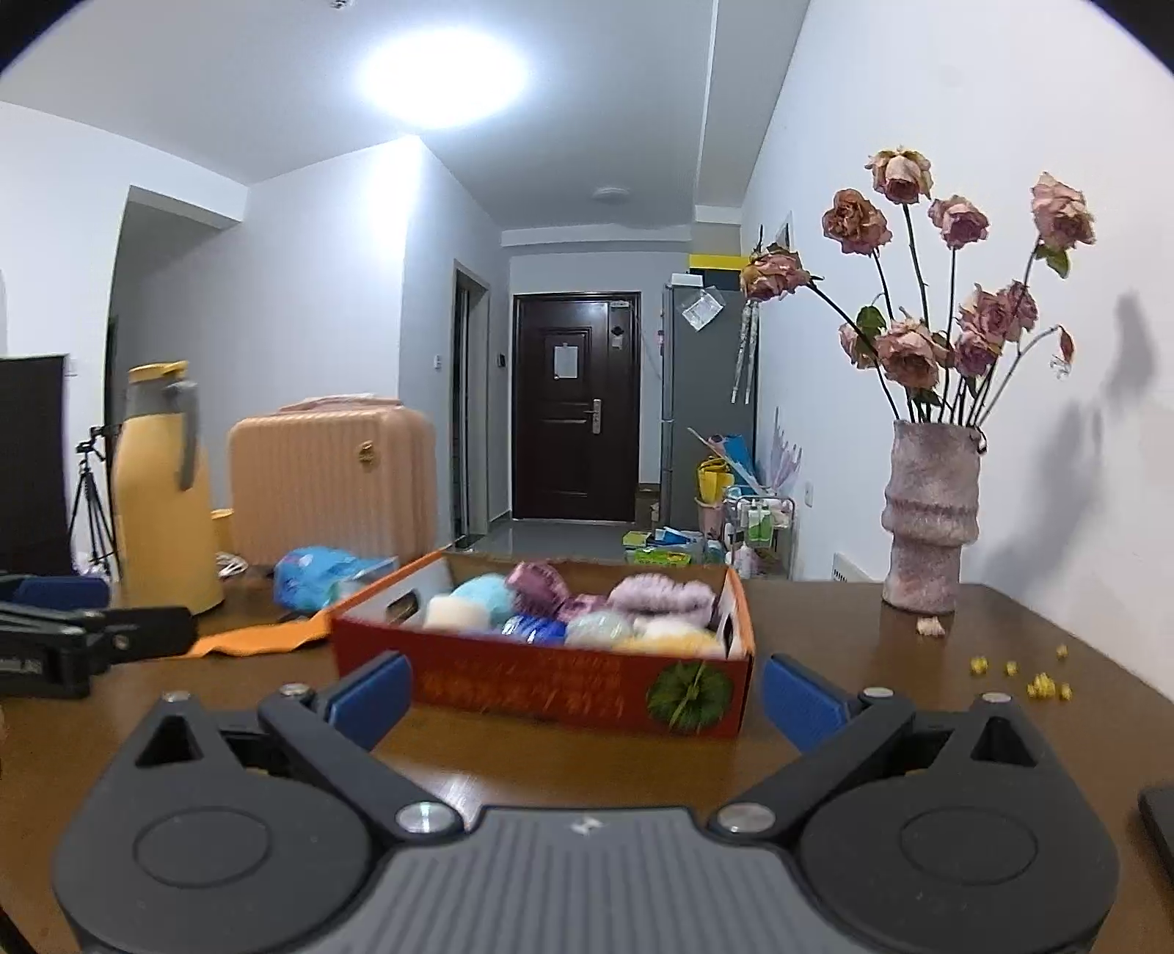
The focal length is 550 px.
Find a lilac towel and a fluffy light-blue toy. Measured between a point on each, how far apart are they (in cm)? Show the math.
Lilac towel: pixel (650, 594), depth ~ 52.0 cm
Fluffy light-blue toy: pixel (495, 601), depth ~ 53.6 cm
Difference across the image ~ 15.2 cm
Depth difference = 53.6 - 52.0 = 1.6 cm
Distance = sqrt(difference across the image**2 + depth difference**2) = sqrt(15.2**2 + 1.6**2) = 15.3 cm
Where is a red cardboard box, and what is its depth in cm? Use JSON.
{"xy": [483, 674], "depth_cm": 37.8}
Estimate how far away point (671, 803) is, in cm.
28.9
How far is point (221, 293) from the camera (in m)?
2.736
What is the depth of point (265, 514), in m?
0.670
